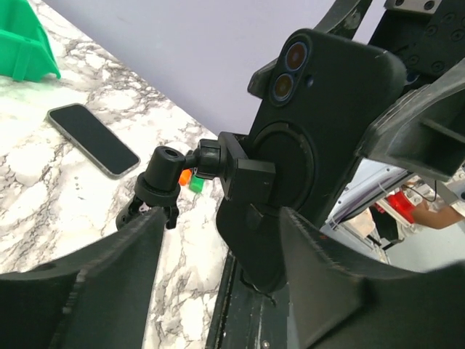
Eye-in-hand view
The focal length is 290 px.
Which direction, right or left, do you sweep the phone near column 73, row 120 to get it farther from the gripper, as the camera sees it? Left.
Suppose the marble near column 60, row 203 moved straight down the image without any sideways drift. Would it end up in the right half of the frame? No.
